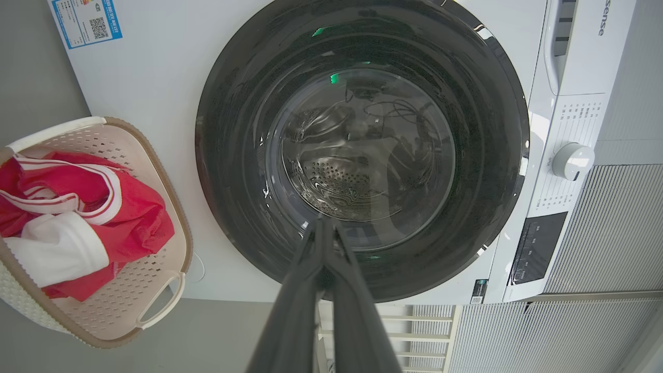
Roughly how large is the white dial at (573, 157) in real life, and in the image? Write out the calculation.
Physical span ≈ 4.8 cm
Endpoints: (566, 178), (579, 144)
Apparent span = √((579 - 566)² + (178 - 144)²) = 36 px
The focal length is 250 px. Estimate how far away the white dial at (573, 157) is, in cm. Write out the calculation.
Depth = focal length · physical span / apparent span = 250 · 4.8 / 36 = 33.3 cm
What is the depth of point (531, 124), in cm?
32.0
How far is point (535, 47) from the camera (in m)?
0.284
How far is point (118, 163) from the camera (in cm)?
36.7
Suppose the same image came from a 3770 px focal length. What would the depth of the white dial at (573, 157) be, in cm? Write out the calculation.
Depth = focal length · physical span / apparent span = 3770 · 4.8 / 36 = 502.7 cm
